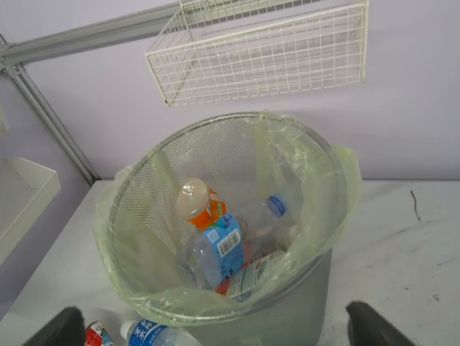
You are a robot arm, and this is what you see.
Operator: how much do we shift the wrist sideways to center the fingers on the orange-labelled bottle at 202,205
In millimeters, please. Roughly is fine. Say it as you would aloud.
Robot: Ten millimetres left.
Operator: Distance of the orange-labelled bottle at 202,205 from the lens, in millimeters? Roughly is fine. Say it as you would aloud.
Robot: Three hundred ninety-four millimetres.
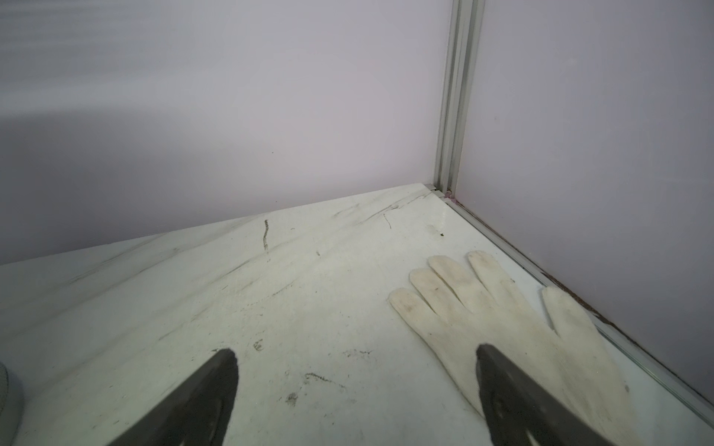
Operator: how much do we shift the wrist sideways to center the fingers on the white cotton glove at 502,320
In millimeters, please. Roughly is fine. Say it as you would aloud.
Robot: One hundred thirty-four millimetres right.
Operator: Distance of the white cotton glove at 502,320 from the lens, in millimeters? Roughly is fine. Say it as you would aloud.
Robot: Two hundred twenty-two millimetres.
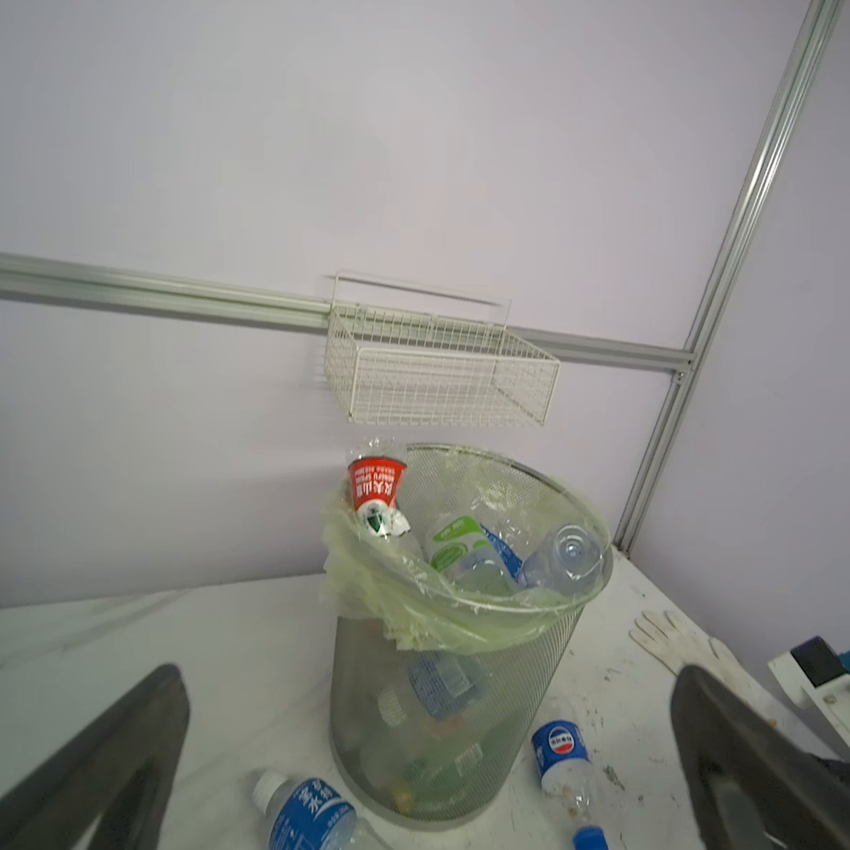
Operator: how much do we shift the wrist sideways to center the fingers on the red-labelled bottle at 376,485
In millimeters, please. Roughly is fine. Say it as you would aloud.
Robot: Forty-three millimetres left.
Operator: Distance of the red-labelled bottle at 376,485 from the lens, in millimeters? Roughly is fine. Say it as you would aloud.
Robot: Three hundred ninety-nine millimetres.
